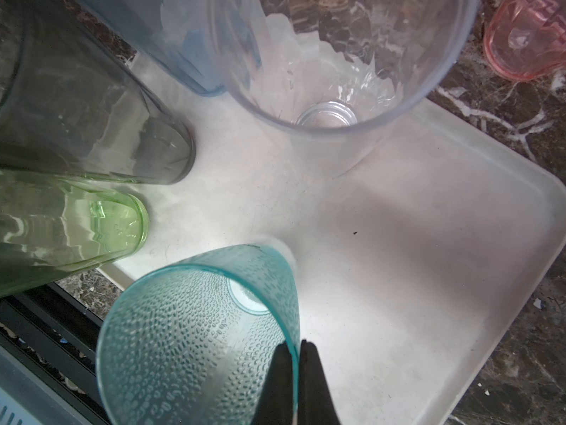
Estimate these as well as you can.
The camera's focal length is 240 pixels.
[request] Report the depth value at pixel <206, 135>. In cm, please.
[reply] approximately 22.9 cm
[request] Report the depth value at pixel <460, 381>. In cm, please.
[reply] approximately 18.0 cm
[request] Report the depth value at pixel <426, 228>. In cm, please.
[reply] approximately 19.4 cm
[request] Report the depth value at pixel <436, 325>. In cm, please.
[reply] approximately 18.9 cm
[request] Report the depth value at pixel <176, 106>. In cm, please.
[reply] approximately 23.6 cm
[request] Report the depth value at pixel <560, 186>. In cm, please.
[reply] approximately 16.9 cm
